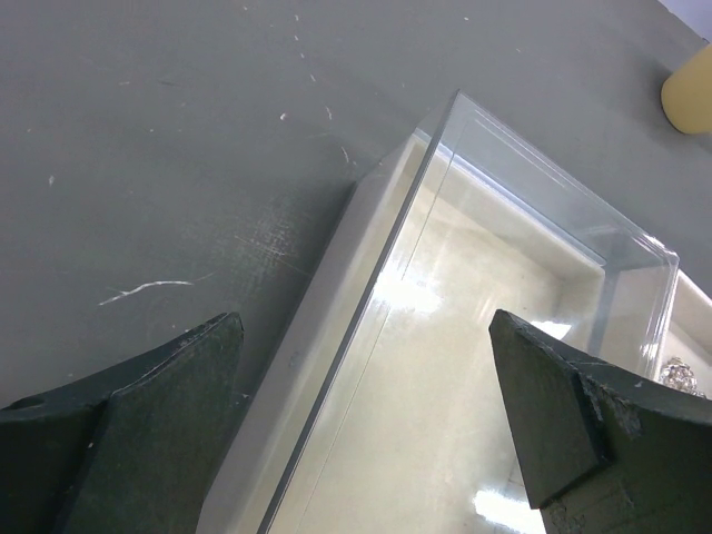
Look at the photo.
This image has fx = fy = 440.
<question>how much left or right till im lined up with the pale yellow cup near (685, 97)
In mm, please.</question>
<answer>right by 286</answer>
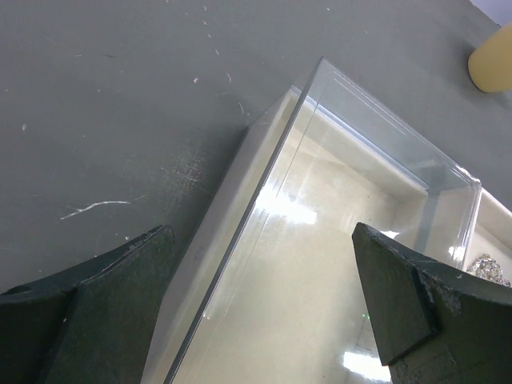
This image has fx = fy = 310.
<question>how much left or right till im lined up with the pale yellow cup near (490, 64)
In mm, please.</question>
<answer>right by 279</answer>
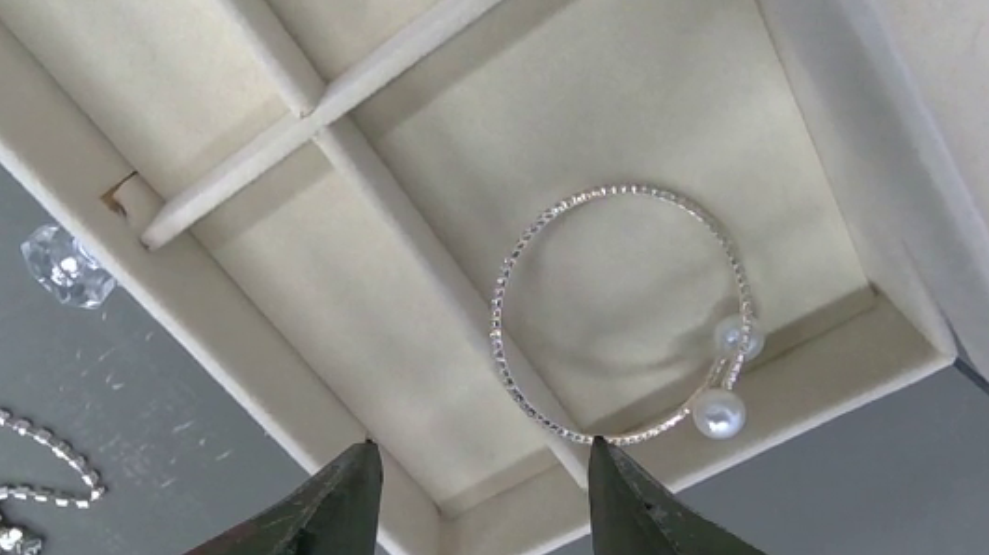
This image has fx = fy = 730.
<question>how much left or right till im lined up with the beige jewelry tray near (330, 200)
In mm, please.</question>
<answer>left by 33</answer>
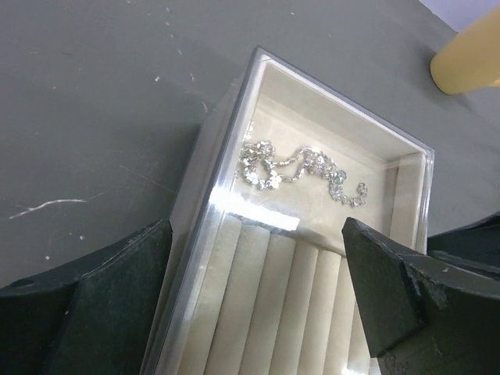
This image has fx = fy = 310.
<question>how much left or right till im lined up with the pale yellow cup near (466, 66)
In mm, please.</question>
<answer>right by 257</answer>
